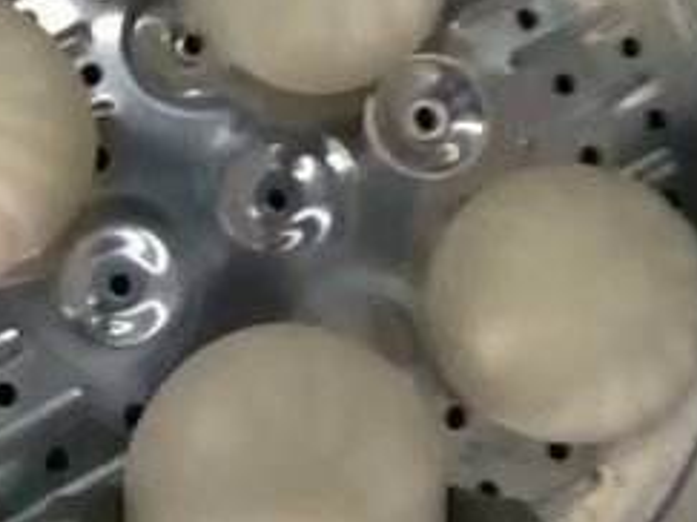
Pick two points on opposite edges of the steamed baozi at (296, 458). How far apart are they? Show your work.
Actual size ≈ 7.7 cm
Edge pixels: (130, 458), (446, 458)
Apparent size = 446 − 130 = 316 px
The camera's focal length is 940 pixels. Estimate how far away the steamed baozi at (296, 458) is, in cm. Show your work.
Depth = focal length × actual size ÷ apparent size = 940 × 7.7 ÷ 316 = 22.9 cm
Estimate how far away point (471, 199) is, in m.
0.257
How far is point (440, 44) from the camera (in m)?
0.278
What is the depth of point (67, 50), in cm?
27.3
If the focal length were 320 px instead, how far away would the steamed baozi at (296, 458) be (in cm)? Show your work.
Depth = focal length × actual size ÷ apparent size = 320 × 7.7 ÷ 316 = 7.8 cm
